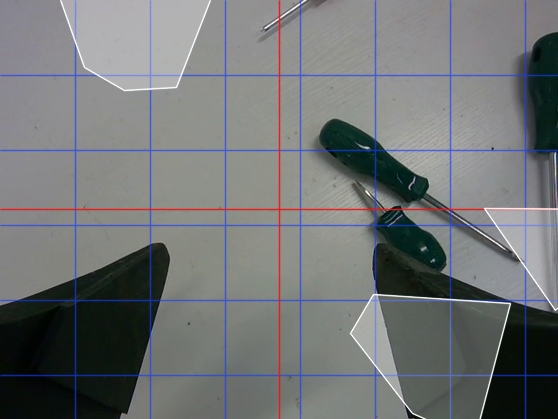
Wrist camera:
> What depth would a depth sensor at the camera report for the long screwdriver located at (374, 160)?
26.7cm
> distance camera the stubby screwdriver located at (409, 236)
25.9cm
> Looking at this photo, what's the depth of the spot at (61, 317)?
7.9cm
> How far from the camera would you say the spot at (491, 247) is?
27.8cm
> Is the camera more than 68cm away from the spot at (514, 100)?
no
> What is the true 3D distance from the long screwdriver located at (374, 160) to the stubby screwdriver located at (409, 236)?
6.4cm
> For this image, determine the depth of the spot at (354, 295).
28.0cm
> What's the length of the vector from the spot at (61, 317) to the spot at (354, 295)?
23.4cm
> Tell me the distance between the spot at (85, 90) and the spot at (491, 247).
38.7cm
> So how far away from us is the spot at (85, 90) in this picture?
31.7cm
